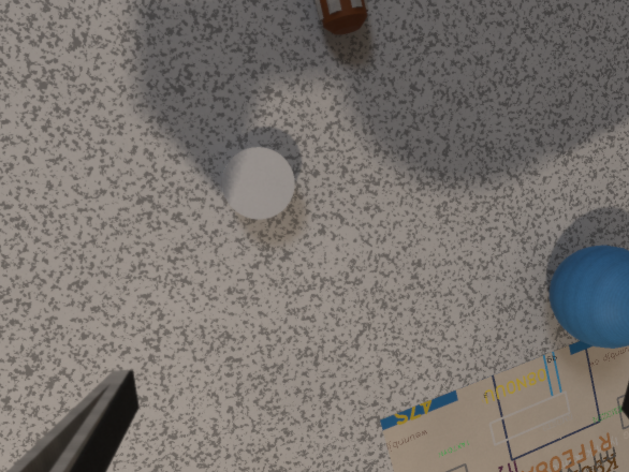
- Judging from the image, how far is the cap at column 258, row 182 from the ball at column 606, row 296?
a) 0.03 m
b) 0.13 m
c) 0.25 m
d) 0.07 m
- b)
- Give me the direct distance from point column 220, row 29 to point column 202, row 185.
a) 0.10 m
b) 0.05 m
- b)
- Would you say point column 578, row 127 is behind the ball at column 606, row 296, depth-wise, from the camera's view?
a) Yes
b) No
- a)
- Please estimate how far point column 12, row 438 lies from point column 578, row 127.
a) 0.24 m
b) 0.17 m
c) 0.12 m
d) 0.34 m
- a)
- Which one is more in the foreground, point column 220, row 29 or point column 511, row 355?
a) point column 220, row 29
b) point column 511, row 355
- a)
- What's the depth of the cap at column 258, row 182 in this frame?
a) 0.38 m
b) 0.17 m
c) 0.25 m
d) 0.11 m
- b)
